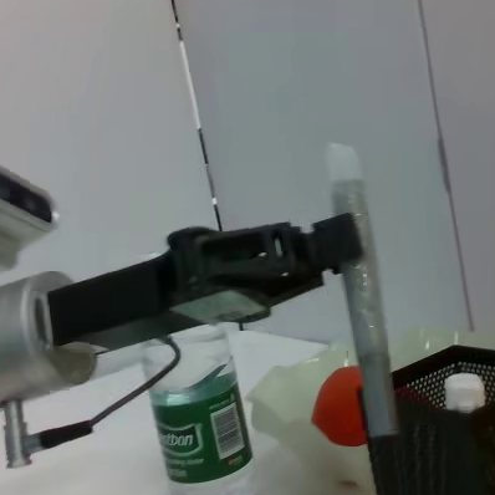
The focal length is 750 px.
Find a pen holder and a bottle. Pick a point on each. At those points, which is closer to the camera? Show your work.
Pen holder: pixel (494, 475), depth ~ 31.6 cm
Bottle: pixel (198, 406), depth ~ 48.2 cm
Compare the depths: 31.6 < 48.2
Closer: pen holder
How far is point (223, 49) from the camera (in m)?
0.91
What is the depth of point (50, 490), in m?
0.60
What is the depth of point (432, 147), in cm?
67.1
